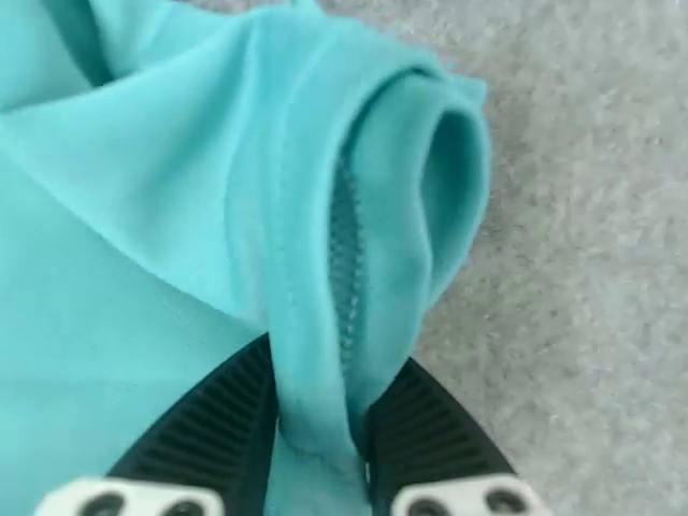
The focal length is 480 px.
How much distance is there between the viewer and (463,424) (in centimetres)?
9.3

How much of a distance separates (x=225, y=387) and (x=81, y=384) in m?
0.057

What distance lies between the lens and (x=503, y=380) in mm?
193

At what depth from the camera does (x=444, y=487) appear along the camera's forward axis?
7.6cm

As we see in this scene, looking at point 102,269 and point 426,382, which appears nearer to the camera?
point 426,382

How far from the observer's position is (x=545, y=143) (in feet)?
0.567

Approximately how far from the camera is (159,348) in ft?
0.443

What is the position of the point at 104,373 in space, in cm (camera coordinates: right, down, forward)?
(-6.9, 3.2, 13.4)

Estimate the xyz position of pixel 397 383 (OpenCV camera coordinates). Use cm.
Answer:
(0.9, 2.7, 10.6)

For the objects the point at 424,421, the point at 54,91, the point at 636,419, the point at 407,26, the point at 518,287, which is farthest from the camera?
the point at 636,419

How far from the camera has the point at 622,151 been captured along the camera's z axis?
0.186m

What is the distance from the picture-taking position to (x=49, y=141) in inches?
4.46

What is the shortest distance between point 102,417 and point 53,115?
81mm

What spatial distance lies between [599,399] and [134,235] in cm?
19.8

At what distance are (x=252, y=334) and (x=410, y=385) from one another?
5.2 centimetres

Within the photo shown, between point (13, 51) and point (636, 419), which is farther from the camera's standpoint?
point (636, 419)

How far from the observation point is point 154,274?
131 millimetres

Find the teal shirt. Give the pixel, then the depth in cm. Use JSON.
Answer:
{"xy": [162, 182], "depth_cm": 12.3}
